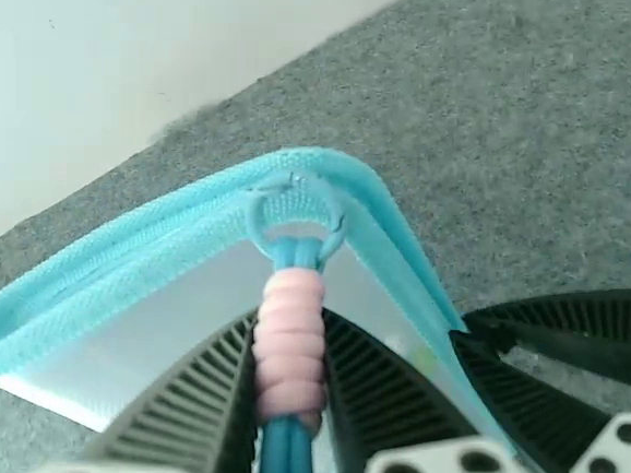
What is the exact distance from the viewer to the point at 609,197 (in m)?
0.290

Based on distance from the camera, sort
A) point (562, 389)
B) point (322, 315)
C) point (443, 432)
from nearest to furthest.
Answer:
1. point (443, 432)
2. point (322, 315)
3. point (562, 389)

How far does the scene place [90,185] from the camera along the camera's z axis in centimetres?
40.8

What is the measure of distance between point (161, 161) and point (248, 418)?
332 millimetres

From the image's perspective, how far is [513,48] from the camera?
1.111 ft

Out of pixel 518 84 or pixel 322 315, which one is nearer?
pixel 322 315

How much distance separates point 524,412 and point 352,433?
0.213 ft

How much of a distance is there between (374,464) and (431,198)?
26.4 centimetres

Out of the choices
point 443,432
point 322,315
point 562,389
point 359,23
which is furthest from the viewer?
point 359,23

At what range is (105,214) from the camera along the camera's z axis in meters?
0.394

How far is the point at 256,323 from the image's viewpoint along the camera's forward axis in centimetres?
11.6

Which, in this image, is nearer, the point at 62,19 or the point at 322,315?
the point at 322,315

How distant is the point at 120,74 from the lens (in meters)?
0.367

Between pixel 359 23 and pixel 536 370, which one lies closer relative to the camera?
pixel 536 370

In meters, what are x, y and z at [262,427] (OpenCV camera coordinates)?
(-0.010, 0.038, 0.098)

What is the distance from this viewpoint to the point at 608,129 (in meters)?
0.303

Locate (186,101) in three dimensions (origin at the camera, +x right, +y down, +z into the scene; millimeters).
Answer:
(-105, -110, 406)

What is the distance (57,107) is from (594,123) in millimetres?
369

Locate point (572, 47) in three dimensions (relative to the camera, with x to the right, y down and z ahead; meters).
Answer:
(0.172, -0.127, 0.327)

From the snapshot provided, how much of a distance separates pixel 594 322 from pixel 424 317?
0.052 m

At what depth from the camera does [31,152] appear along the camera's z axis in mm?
387

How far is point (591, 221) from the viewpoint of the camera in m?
0.288

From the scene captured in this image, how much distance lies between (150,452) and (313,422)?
1.32 inches
